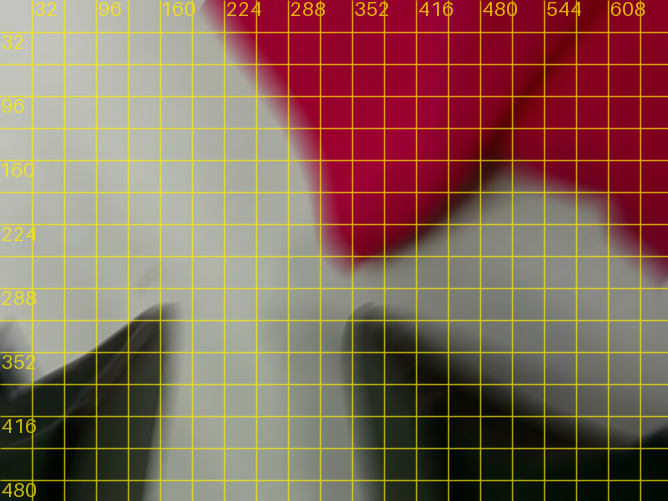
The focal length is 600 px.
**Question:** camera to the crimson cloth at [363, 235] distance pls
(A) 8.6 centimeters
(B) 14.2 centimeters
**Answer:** (B) 14.2 centimeters

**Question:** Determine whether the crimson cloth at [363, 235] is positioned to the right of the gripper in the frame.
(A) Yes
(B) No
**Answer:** (A) Yes

